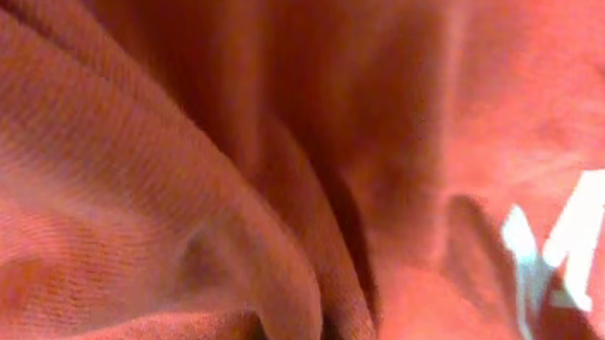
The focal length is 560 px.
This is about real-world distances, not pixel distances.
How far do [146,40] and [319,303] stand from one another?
0.180ft

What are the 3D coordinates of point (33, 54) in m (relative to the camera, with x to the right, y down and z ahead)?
(-0.041, -0.018, 0.083)

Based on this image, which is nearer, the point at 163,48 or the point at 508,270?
the point at 163,48

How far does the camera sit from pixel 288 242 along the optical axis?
0.099 m

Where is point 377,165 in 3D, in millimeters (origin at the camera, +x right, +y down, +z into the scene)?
(14, -1, 104)

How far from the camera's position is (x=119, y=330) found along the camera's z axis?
0.107 metres

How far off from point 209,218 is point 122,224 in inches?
0.59

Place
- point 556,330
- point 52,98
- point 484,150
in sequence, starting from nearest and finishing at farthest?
point 52,98 < point 484,150 < point 556,330

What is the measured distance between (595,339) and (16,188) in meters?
0.128

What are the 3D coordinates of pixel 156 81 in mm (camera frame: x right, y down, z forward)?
(-25, -15, 94)

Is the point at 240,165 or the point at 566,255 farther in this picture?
the point at 566,255

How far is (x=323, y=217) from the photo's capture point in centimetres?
10.4

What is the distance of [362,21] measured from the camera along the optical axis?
0.095 meters

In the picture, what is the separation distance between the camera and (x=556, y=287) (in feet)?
0.410

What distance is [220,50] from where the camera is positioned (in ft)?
0.307

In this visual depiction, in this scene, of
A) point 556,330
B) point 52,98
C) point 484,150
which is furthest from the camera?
point 556,330

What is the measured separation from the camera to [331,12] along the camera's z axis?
94 mm

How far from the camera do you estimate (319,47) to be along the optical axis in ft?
0.315

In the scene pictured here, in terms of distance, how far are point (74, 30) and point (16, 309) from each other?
0.053 m

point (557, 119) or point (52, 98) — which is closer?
point (52, 98)

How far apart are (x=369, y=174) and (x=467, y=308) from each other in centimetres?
3.7

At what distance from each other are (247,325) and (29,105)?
54mm

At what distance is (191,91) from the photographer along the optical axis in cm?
9.5
